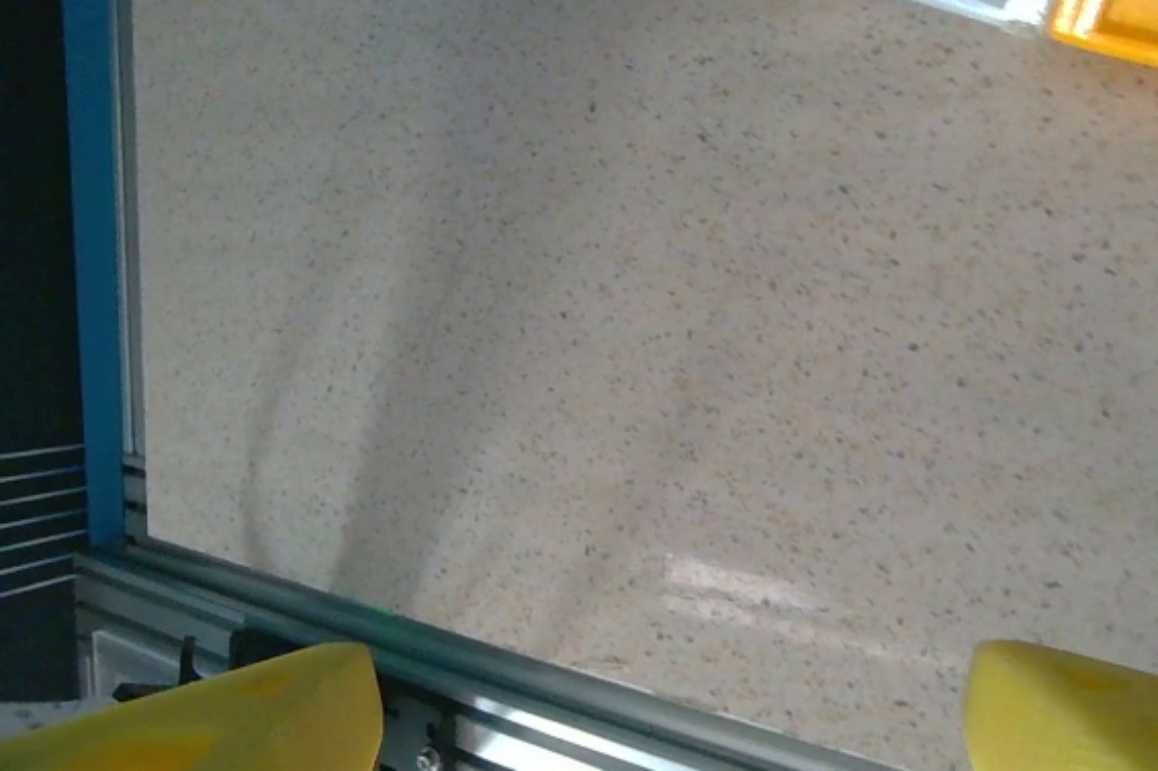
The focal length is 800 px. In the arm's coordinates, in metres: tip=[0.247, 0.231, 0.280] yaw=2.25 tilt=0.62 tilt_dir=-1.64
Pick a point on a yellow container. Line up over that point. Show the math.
Yellow container: at (1138, 9)
Spot straight below the gripper: (966, 436)
Gap right in the image ≈ 0.057 m
Gap up in the image ≈ 0.145 m
Image right, in the arm's axes = (cos(yaw), sin(yaw)) = (cos(2.25), sin(2.25)) = (-0.628, 0.778)
Image up, in the arm's axes = (-sin(yaw), cos(yaw)) = (-0.778, -0.628)
Move = gap right × image right + gap up × image up = 0.057 × (-0.628, 0.778) + 0.145 × (-0.778, -0.628) = (-0.149, -0.047) m
Target = tip + move = (0.247, 0.231) + (-0.149, -0.047) = (0.098, 0.184) m
Length of the move = √((-0.149)² + (-0.047)²) = 0.156 m
Lined up before moving (within 0.02 m)? 0.156 ≥ 0.02, so no
